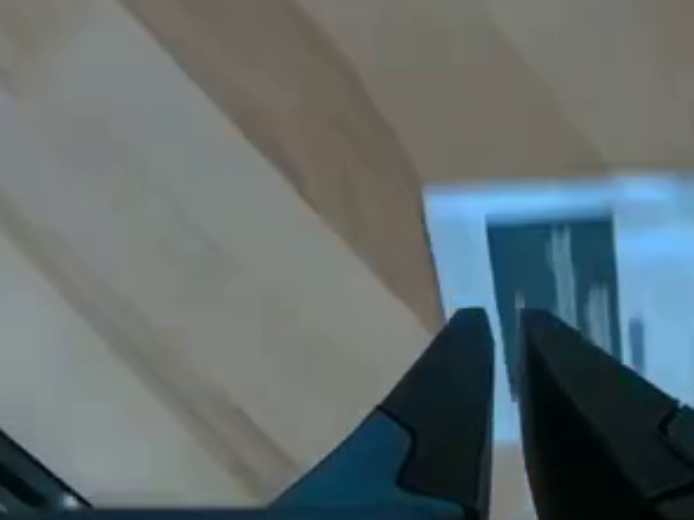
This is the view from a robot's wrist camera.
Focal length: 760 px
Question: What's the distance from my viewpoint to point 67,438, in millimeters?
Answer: ~181 millimeters.

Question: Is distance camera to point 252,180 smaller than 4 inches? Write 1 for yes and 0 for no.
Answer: 0

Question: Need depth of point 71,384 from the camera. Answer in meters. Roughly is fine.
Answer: ~0.17 meters.

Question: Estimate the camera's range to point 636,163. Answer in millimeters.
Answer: ~113 millimeters.

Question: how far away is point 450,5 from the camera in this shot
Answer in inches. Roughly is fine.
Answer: ~4 inches.

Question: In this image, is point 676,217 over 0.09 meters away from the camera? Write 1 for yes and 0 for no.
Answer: 1

